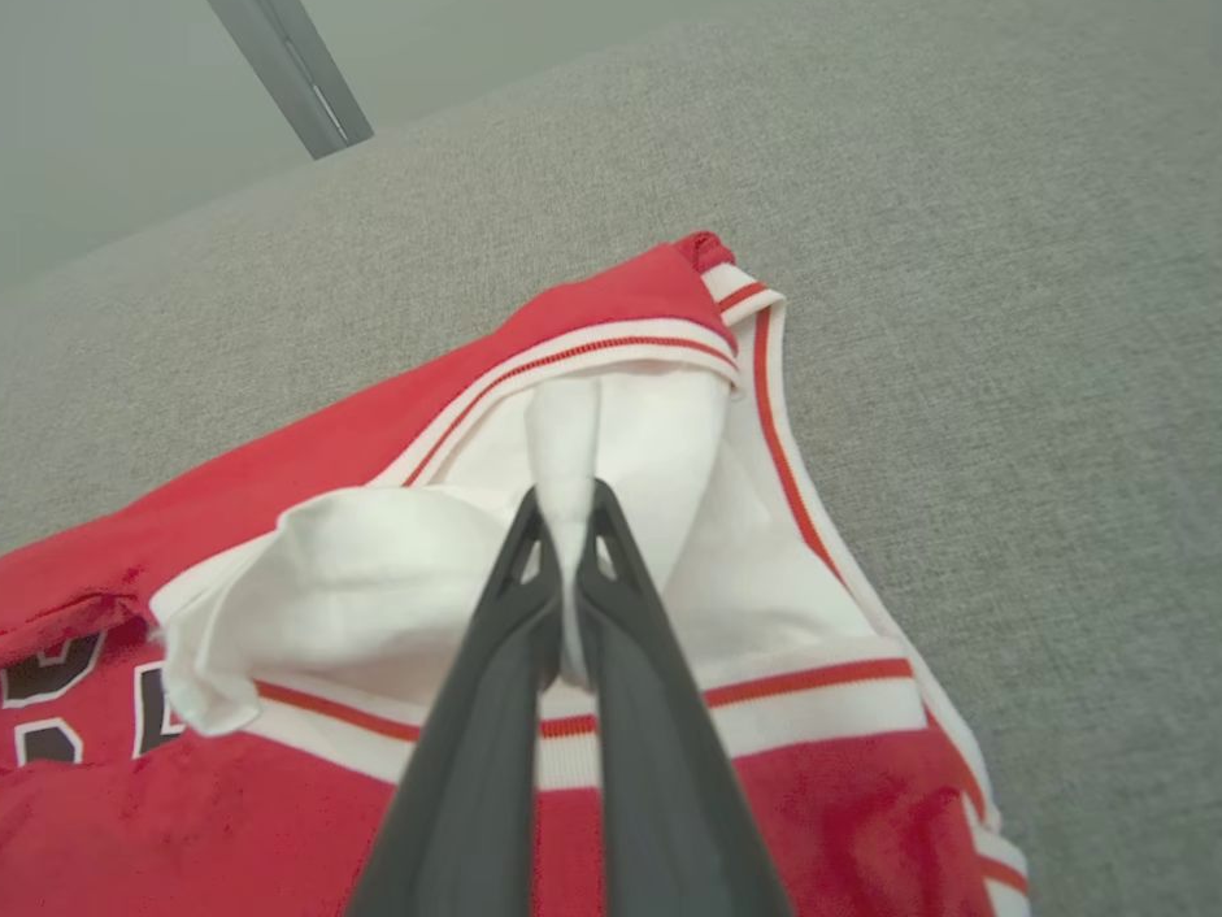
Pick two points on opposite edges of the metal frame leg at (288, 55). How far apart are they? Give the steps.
Actual span: about 7.3 cm
Endpoints: (258, 76), (320, 35)
Span in the image = sqrt((320 - 258)^2 + (76 - 35)^2) = 74 px
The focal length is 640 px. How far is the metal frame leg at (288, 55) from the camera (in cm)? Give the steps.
Distance from the camera = focal length * actual span / span in the image = 640 * 7.3 / 74 = 63.1 cm
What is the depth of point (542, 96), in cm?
32.1
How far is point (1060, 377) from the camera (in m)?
0.154
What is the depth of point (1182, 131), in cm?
19.0
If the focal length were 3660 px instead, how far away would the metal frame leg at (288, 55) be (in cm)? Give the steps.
Distance from the camera = focal length * actual span / span in the image = 3660 * 7.3 / 74 = 361.1 cm
